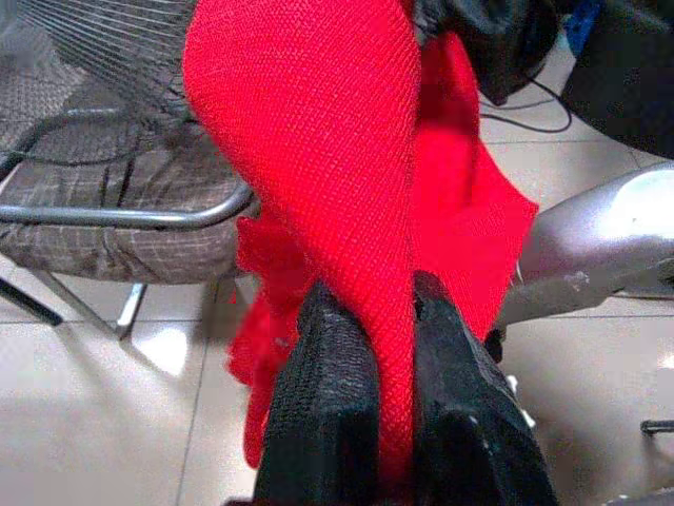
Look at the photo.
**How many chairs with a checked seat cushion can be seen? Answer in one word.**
One

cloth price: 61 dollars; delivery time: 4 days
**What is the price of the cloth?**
The cloth costs 61 dollars.

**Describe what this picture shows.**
A black gripper holds a piece of bright red textured fabric above a pale tiled floor, with a metal-framed chair on the left and a silver-grey piece of equipment on the right.

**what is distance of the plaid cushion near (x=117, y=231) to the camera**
~60.7 centimeters

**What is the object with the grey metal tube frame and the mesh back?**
It is a chair.

